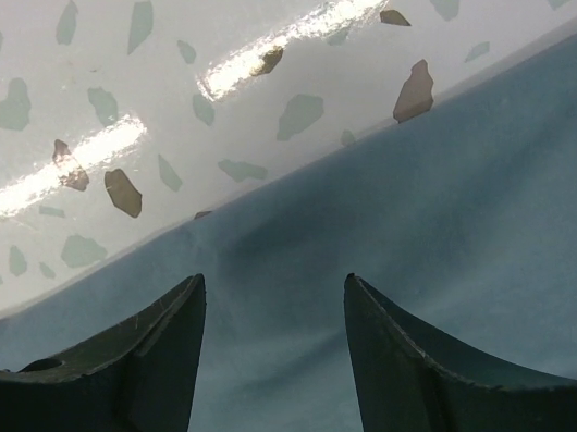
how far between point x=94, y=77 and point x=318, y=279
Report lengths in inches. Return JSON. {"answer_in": 4.5}
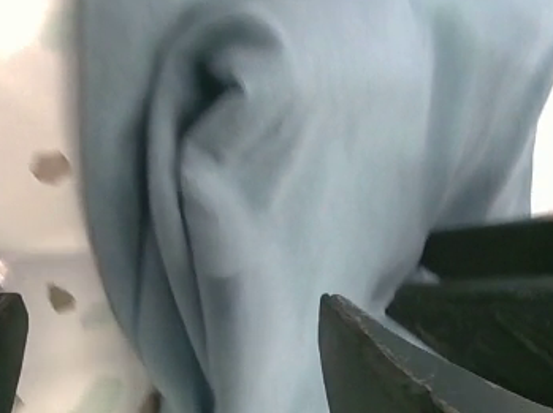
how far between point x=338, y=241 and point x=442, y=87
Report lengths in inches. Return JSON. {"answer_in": 3.1}
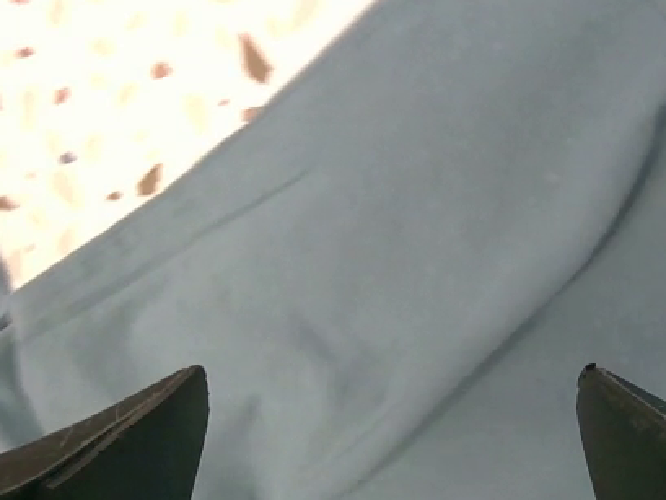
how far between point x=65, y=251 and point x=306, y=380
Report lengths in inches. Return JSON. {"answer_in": 6.1}
